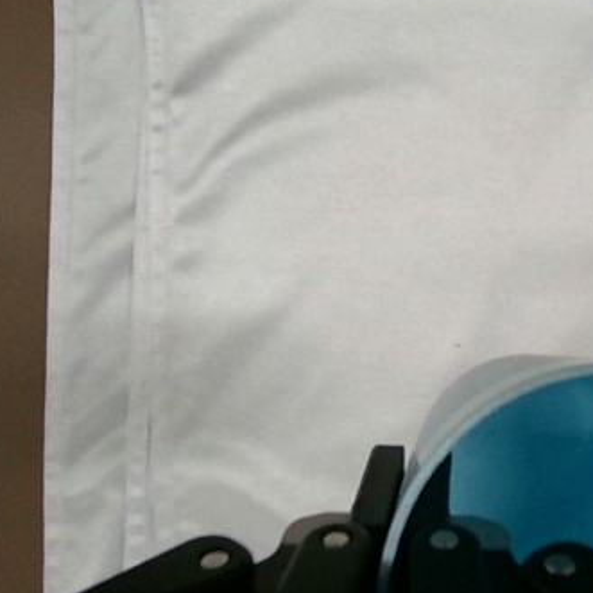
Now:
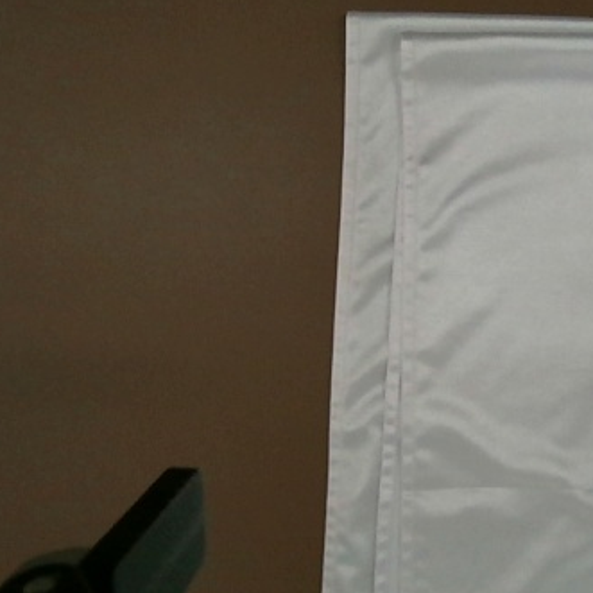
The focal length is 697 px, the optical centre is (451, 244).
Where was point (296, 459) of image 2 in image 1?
out of view
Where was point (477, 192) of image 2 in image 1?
[260, 137]
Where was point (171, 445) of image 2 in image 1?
out of view
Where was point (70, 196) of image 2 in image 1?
out of view
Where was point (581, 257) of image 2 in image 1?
[416, 232]
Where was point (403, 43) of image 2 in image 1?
out of view
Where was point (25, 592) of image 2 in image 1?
on the gripper
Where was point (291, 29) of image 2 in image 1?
out of view
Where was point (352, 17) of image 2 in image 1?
out of view
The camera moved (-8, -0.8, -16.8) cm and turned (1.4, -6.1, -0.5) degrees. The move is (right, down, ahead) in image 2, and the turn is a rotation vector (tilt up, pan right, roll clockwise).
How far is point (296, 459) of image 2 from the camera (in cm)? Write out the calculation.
Same point in image 1: out of view, so can't triangulate
Depth: about 54.7 cm
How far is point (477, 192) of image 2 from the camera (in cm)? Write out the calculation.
Same point in image 1: (260, 137)
Lens distortion: small
Corrected for the turn = (260, 137) rotated by (-1.4, 6.1, 0.5) degrees = (339, 155)
Parallax in x = 339 - 477 = -138 px
Pixels from centre = 339 - 451 = -112 px
Depth = (focal length * move right - pixels from centre * move ahead) / parallax = (697 * (-8) - (-112) * (-16.8)) / (-138) = (-5576 - 1881.6) / (-138) = -7457.6 / (-138) = 54.0 cm
